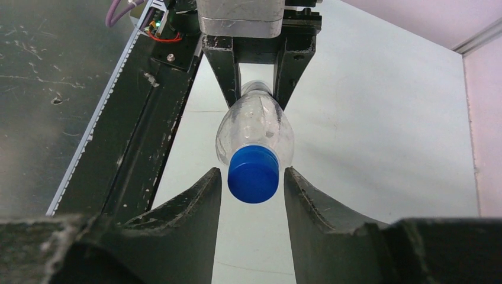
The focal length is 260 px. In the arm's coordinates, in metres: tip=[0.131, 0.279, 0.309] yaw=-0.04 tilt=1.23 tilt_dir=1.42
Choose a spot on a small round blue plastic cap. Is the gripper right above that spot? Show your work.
Small round blue plastic cap: at (253, 171)
Spot straight below the gripper: (251, 172)
Offset right in the picture: about -0.002 m
Offset up in the picture: about -0.001 m
Picture right, in the arm's axes = (cos(yaw), sin(yaw)) = (cos(-0.04), sin(-0.04)) = (0.999, -0.040)
Picture up, in the arm's axes = (-sin(yaw), cos(yaw)) = (0.040, 0.999)
Move = offset right * picture right + offset up * picture up = -0.002 * (0.999, -0.040) + (-0.001) * (0.040, 0.999) = (-0.002, -0.001) m
Target = tip + move = (0.131, 0.279) + (-0.002, -0.001) = (0.129, 0.278) m
Length of the move = sqrt((-0.002)^2 + (-0.001)^2) = 0.002 m
Lined up (within 0.02 m)? 0.002 < 0.02, so yes
